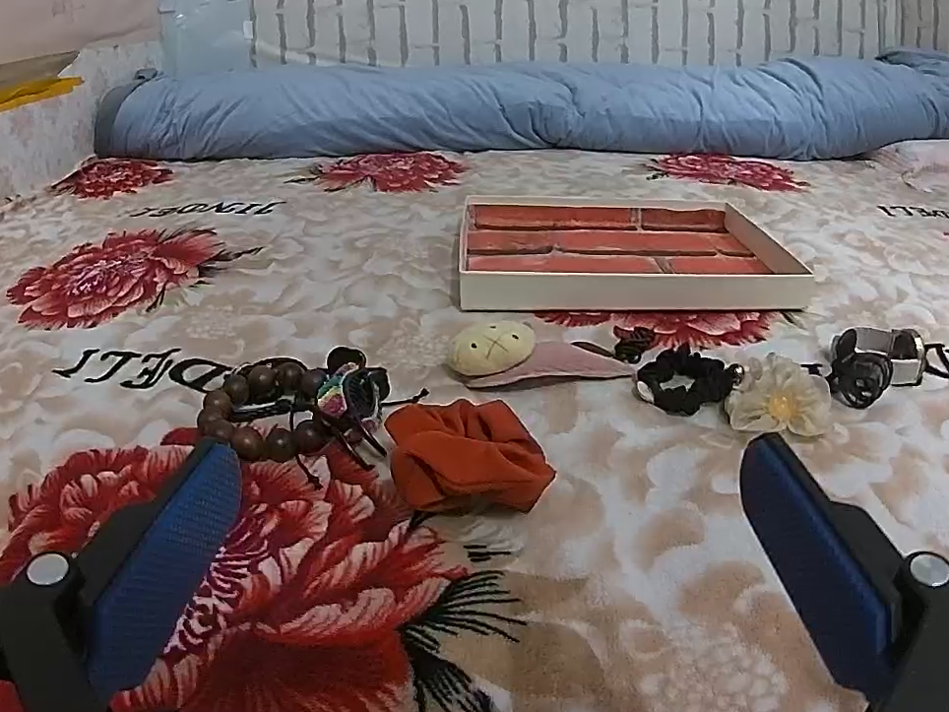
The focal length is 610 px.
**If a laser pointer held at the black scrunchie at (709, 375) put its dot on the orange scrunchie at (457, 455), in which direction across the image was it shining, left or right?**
Left

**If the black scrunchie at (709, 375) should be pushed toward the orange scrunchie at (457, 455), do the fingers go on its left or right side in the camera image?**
Right

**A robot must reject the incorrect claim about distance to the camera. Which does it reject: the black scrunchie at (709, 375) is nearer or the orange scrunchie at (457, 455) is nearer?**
The black scrunchie is nearer

